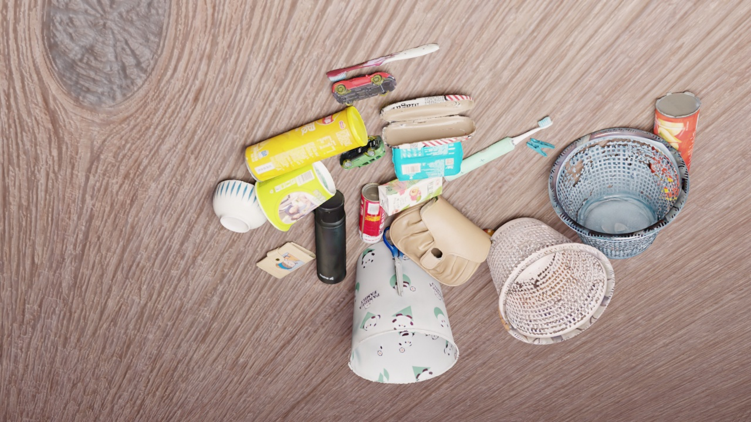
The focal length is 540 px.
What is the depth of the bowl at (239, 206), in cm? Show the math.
Edge pixels: (227, 179), (246, 232)
True size across the line of sight ~ 10.9 cm
Apparent size = sqrt((246 - 227)**2 + (232 - 179)**2) = 56 px
Distance from the camera = focal length * true size / apparent size = 540 * 10.9 / 56 = 105.1 cm
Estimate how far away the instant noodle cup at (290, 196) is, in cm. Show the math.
Edge pixels: (261, 210), (335, 185)
True size across the line of sight ~ 14.8 cm
Apparent size = sqrt((335 - 261)**2 + (210 - 185)**2) = 78 px
Distance from the camera = focal length * true size / apparent size = 540 * 14.8 / 78 = 102.5 cm
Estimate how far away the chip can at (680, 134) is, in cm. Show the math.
Edge pixels: (699, 98), (687, 168)
True size across the line of sight ~ 13.1 cm
Apparent size = sqrt((699 - 687)**2 + (168 - 98)**2) = 71 px
Distance from the camera = focal length * true size / apparent size = 540 * 13.1 / 71 = 99.6 cm
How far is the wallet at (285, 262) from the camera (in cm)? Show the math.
Edge pixels: (256, 264), (315, 255)
True size across the line of sight ~ 13.7 cm
Apparent size = sqrt((315 - 256)**2 + (264 - 255)**2) = 60 px
Distance from the camera = focal length * true size / apparent size = 540 * 13.7 / 60 = 123.3 cm
